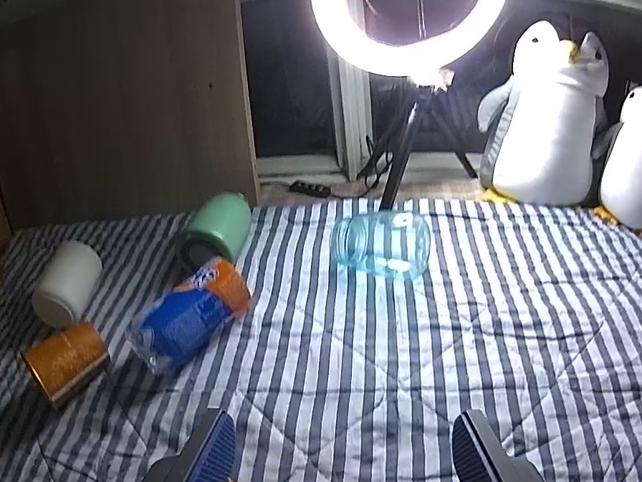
Do you know how wide the plastic bottle near (x=389, y=244) is? No need to be exact.
Answer: approx. 7 cm
Estimate how far from the lens the plastic bottle near (x=389, y=244) is. No need to be exact.
Answer: approx. 48 cm
Figure out the length of the plastic bottle near (x=389, y=244). No need to be exact.
Answer: approx. 11 cm
